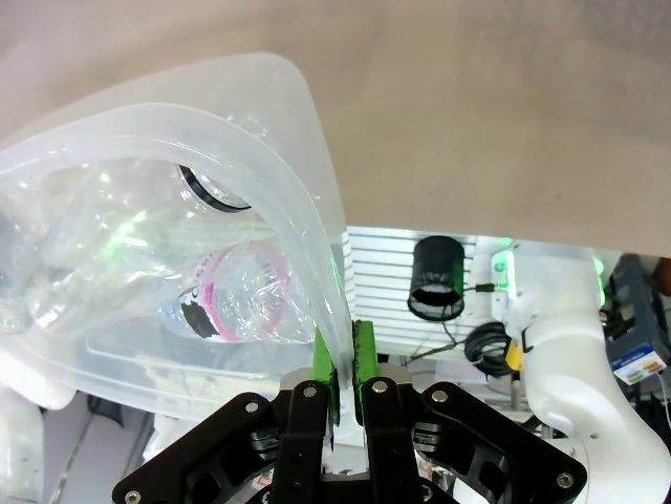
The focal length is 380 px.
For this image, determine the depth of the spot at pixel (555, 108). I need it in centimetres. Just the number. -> 24.0
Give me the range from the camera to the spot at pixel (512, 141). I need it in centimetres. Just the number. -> 27.1
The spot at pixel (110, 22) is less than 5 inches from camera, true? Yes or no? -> No
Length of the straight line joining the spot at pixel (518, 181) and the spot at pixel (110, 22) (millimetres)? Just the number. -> 392
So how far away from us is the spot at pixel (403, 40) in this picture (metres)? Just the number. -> 0.236
